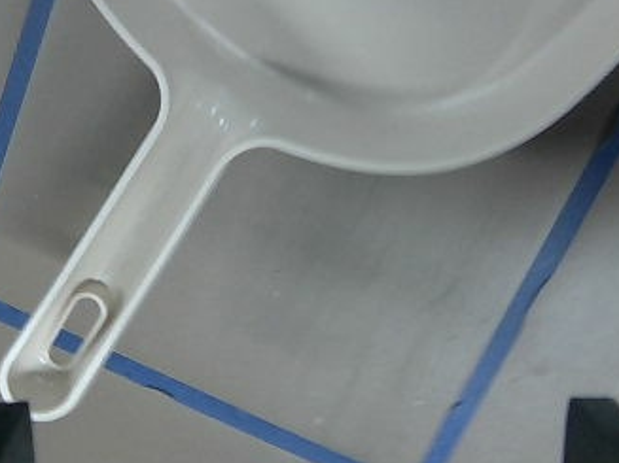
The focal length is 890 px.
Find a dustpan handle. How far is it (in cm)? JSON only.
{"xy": [112, 269], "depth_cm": 34.6}
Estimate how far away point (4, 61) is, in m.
0.38
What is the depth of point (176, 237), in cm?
34.6
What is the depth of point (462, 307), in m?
0.38
